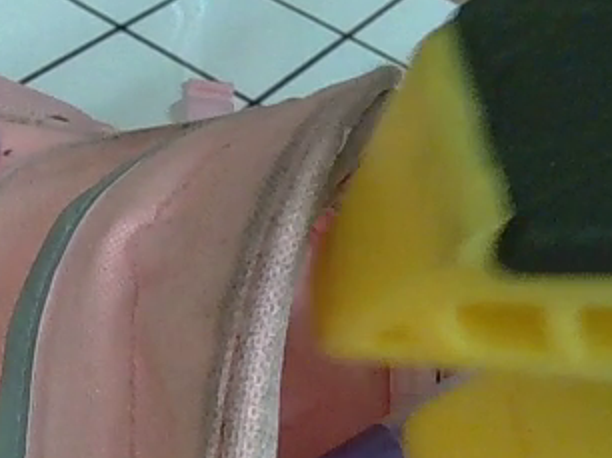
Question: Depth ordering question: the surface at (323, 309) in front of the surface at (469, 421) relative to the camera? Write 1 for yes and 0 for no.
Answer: 1

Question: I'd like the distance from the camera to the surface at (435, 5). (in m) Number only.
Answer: 0.57

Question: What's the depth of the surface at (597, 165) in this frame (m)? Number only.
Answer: 0.08

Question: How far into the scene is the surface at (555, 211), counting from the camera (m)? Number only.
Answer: 0.07

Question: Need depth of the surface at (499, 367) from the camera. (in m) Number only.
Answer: 0.09

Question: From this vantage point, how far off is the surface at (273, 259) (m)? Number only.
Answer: 0.09

